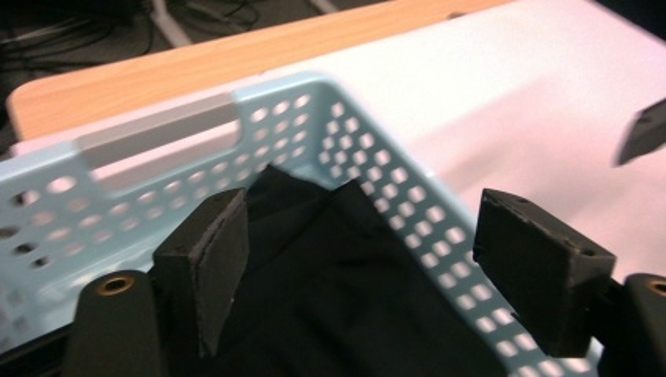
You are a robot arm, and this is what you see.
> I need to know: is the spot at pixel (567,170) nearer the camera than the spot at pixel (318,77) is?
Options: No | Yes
No
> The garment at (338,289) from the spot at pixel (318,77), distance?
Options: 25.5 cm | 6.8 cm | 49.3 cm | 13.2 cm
13.2 cm
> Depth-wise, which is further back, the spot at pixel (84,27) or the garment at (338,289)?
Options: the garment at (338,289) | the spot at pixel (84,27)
the spot at pixel (84,27)
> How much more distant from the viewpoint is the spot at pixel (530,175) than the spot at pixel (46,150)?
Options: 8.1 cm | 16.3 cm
16.3 cm
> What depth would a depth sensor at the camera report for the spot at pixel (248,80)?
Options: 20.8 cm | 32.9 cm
32.9 cm
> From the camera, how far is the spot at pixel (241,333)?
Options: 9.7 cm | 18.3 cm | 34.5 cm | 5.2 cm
18.3 cm
